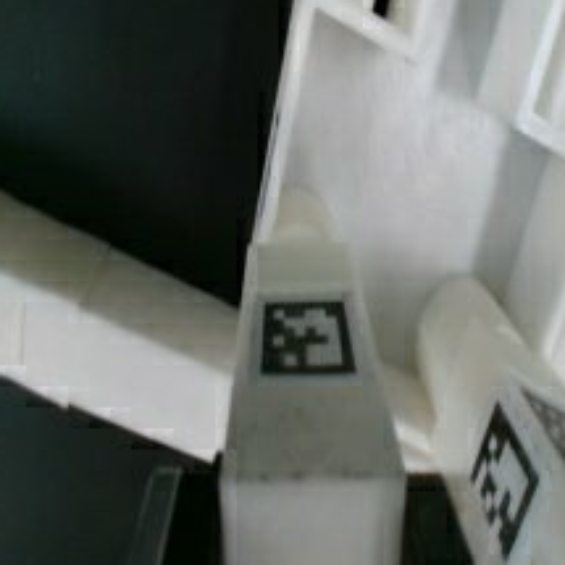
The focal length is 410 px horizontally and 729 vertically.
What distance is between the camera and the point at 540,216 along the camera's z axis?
0.154 metres

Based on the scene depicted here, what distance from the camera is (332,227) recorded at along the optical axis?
15.0cm

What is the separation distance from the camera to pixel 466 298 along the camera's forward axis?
0.510 feet

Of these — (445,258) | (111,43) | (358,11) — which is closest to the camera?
(358,11)

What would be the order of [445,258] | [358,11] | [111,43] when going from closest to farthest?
[358,11], [111,43], [445,258]

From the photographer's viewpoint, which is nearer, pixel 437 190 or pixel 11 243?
pixel 11 243

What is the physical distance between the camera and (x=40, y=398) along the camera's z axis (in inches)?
6.57

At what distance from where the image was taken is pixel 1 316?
0.125 m

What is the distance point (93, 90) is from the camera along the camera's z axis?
0.465ft

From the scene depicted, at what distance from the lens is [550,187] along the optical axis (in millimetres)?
151

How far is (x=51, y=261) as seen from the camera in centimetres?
13.5

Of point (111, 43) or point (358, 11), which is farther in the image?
point (111, 43)

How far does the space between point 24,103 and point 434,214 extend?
14.7 centimetres

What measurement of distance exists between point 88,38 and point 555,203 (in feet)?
0.542

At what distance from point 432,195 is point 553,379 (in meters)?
0.052

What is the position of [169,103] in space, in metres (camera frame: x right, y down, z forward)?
(-0.039, -0.035, 0.144)

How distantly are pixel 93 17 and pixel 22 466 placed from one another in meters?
0.110

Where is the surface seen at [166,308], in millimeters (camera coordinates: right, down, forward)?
(-40, 5, 144)

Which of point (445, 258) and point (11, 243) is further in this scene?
point (445, 258)

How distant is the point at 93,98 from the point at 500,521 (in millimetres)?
146

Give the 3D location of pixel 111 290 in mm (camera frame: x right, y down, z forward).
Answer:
(-57, 1, 138)

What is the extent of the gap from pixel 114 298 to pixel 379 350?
0.100 metres

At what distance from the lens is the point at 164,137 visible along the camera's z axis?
0.146 meters
